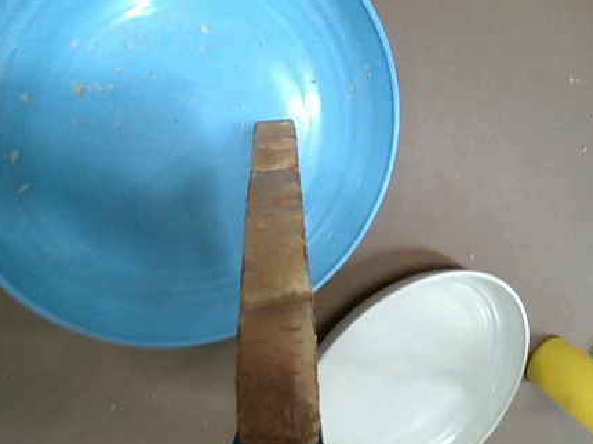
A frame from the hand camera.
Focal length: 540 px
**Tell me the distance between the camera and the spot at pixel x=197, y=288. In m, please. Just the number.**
0.258

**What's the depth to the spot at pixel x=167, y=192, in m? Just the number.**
0.246

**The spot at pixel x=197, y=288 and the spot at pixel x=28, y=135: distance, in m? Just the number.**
0.099

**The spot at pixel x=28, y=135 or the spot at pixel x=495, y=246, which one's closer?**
spot at pixel x=28, y=135

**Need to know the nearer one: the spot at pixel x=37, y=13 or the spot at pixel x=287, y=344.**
spot at pixel x=287, y=344

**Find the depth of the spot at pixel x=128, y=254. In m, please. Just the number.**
0.246

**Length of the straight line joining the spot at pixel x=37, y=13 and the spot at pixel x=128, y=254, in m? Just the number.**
0.105

